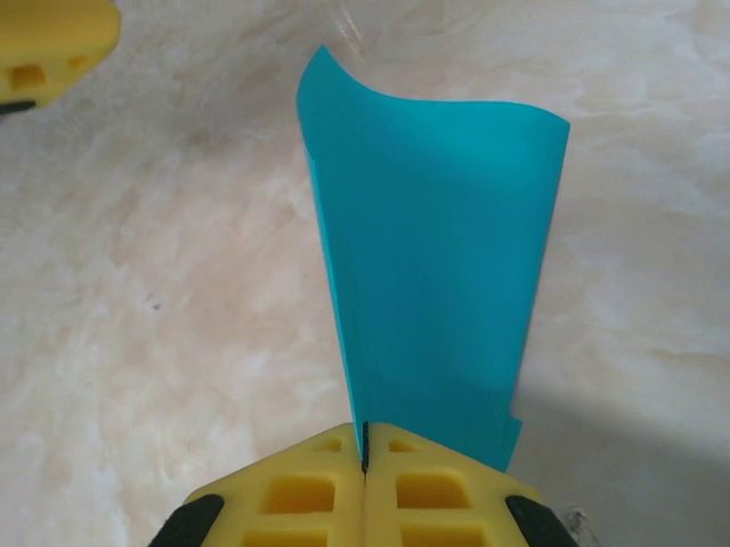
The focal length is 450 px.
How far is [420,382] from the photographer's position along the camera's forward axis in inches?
4.85

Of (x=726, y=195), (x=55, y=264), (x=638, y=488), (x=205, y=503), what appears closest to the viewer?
(x=205, y=503)

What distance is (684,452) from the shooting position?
9.4cm

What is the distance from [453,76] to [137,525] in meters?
0.204

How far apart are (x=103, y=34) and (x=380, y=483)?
0.149m

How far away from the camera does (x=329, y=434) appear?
0.083 meters

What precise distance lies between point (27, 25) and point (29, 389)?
0.167 metres

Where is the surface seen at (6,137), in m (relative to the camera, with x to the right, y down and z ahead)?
(-0.357, -0.140, 0.441)

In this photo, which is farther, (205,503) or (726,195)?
(726,195)

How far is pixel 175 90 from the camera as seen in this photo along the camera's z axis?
1.008 feet

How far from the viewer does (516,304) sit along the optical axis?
0.126m

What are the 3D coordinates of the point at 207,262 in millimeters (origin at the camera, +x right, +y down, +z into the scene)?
(-70, -7, 200)

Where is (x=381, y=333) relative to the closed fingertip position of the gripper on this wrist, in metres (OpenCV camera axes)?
(0.004, -0.019, 0.040)

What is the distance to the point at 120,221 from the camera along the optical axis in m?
0.254

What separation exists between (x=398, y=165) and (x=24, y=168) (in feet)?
1.204

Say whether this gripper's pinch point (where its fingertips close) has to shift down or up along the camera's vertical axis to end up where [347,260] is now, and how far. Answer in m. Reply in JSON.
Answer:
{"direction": "up", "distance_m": 0.041}

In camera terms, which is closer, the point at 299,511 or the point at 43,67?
the point at 299,511

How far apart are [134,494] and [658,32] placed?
9.43 inches

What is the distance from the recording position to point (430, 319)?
0.131 meters

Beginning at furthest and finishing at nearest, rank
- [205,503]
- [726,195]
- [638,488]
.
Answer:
[726,195] → [638,488] → [205,503]

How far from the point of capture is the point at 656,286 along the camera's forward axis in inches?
4.42

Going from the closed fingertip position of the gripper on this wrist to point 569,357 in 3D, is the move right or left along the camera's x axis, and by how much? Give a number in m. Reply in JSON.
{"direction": "right", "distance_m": 0.051}

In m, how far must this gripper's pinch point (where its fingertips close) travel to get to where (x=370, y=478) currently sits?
0.026

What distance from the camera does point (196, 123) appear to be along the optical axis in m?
0.269

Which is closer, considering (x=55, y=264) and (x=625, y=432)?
(x=625, y=432)

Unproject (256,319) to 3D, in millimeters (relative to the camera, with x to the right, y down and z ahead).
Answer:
(-41, 16, 169)

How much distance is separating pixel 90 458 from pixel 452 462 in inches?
6.40
